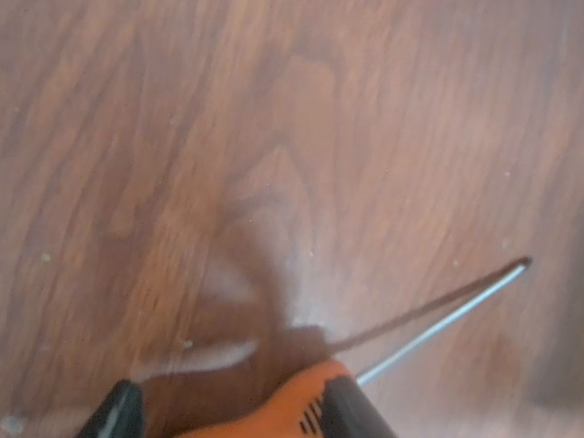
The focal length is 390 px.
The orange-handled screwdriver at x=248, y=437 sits 0.4in from the gripper's fingertips.
